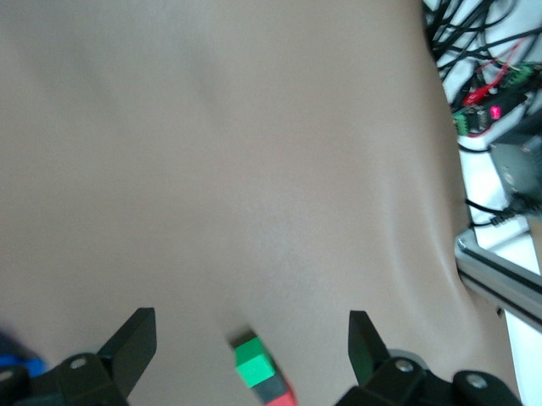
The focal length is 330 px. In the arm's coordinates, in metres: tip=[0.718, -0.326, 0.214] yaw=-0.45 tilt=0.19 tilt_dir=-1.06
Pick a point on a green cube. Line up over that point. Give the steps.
Green cube: at (254, 366)
Where the gripper would land: (234, 222)
Error right in the image ≈ 0.015 m
Error up in the image ≈ -0.176 m
Image right, in the arm's axes = (cos(yaw), sin(yaw)) = (cos(-0.45), sin(-0.45)) = (0.900, -0.435)
Image up, in the arm's axes = (-sin(yaw), cos(yaw)) = (0.435, 0.900)
Move = error right × image right + error up × image up = 0.015 × (0.900, -0.435) + (-0.176) × (0.435, 0.900) = (-0.063, -0.165) m
New position = tip + move = (0.718, -0.326) + (-0.063, -0.165) = (0.655, -0.491) m
Distance to move = √((-0.063)² + (-0.165)²) = 0.177 m
Already lined up (within 0.02 m)? 0.177 ≥ 0.02, so no
